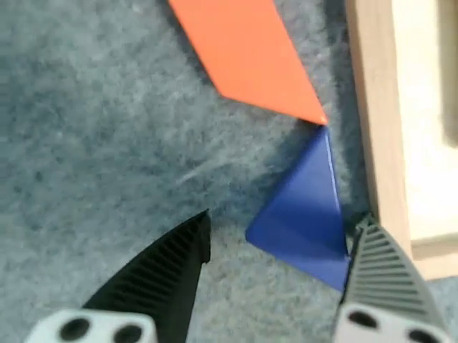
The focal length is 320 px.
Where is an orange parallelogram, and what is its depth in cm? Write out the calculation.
Position in the image: (239, 38)
Edges: (212, 80), (289, 39)
Apparent size = sqrt((289 - 212)^2 + (80 - 39)^2) = 87 px
Actual size ≈ 2.5 cm
Distance from the camera = focal length * actual size / apparent size = 320 * 2.5 / 87 = 9.2 cm
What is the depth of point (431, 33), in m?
0.096
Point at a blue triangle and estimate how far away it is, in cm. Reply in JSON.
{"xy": [298, 226], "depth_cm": 11.1}
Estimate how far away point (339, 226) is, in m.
0.110
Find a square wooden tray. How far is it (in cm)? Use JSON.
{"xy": [403, 39], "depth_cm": 9.7}
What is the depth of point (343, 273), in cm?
11.6
